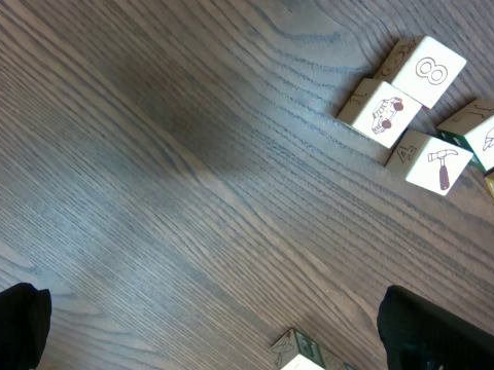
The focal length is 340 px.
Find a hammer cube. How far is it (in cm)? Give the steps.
Pixel: (429, 160)
Endpoints: (418, 185), (438, 139)
Apparent span = √((438 − 418)² + (185 − 139)²) = 50 px
Real span ≈ 3.0 cm
Depth = focal length × real span ÷ apparent span = 340 × 3.0 ÷ 50 = 20.4 cm
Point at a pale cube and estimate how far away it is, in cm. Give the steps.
Pixel: (422, 67)
Endpoints: (392, 50), (448, 87)
Apparent span = √((448 − 392)² + (87 − 50)²) = 67 px
Real span ≈ 3.9 cm
Depth = focal length × real span ÷ apparent span = 340 × 3.9 ÷ 67 = 19.8 cm
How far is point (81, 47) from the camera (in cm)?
21.9
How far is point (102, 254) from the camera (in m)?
0.27
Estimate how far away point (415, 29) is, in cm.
20.9
